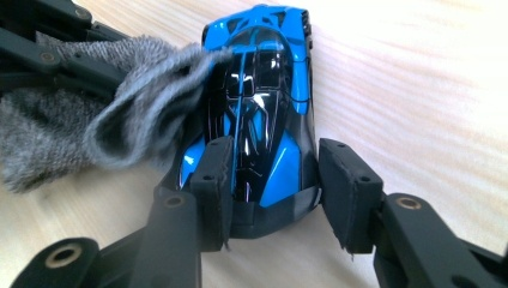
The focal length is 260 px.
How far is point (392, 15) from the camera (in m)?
0.17
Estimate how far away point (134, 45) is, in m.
0.14
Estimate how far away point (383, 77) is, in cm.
14.7
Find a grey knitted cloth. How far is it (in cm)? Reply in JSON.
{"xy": [66, 133], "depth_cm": 12.9}
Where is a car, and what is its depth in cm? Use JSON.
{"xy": [258, 111], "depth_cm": 9.7}
